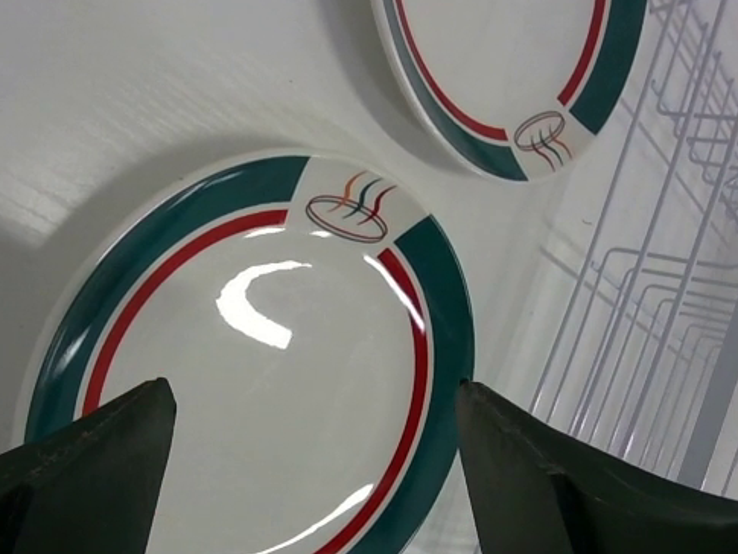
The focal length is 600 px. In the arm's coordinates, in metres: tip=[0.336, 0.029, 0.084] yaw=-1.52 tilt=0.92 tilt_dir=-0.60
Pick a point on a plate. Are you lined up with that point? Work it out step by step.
Plate: pixel (286, 282)
Going straight down, the gripper lands at: (177, 341)
Gap right in the picture: about 0.046 m
Gap up in the picture: about 0.018 m
Picture right, in the arm's axes = (cos(yaw), sin(yaw)) = (cos(-1.52), sin(-1.52)) = (0.051, -0.999)
Picture up, in the arm's axes = (-sin(yaw), cos(yaw)) = (0.999, 0.051)
Move = gap right * picture right + gap up * picture up = 0.046 * (0.051, -0.999) + 0.018 * (0.999, 0.051) = (0.020, -0.045) m
Target = tip + move = (0.336, 0.029) + (0.020, -0.045) = (0.356, -0.016) m
Length of the move = sqrt(0.020^2 + (-0.045)^2) = 0.049 m
Lined up (within 0.02 m)? 0.049 >= 0.02, so no
